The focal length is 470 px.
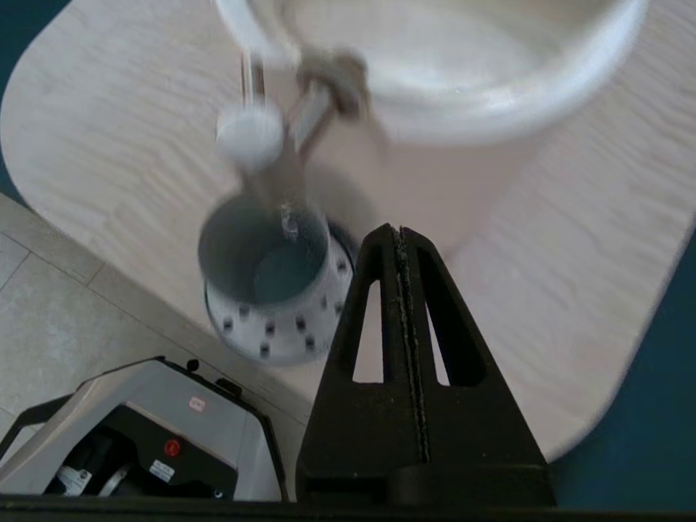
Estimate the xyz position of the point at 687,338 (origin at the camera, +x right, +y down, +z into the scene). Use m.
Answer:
(0.526, 0.120, 0.715)

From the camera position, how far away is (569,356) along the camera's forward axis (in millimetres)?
407

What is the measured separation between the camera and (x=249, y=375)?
1.141 meters

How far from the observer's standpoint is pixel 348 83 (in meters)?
0.187

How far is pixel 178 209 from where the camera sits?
0.431m

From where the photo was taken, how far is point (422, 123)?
0.632 feet

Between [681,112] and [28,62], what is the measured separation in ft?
2.162

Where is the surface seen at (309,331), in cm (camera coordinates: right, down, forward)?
(-3.0, 5.4, 36.1)

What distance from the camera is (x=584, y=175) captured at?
44.9 cm

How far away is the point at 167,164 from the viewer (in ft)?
1.450

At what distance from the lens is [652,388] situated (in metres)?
0.695

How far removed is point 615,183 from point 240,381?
941mm

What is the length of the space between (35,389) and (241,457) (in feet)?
2.192

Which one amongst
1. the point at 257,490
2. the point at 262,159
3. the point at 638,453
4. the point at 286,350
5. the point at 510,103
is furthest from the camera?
the point at 257,490

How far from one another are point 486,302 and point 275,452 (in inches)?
26.91

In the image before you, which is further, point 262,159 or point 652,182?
point 652,182

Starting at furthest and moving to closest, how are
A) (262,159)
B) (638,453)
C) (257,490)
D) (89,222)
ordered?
(257,490) → (638,453) → (89,222) → (262,159)

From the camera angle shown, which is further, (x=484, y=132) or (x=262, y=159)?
(x=484, y=132)

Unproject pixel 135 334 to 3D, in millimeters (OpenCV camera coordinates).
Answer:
(-543, 187, 1195)

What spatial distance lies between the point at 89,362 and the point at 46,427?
0.297 m

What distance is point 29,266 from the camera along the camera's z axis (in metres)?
1.258

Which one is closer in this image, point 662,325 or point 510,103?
point 510,103

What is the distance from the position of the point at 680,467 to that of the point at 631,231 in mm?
455
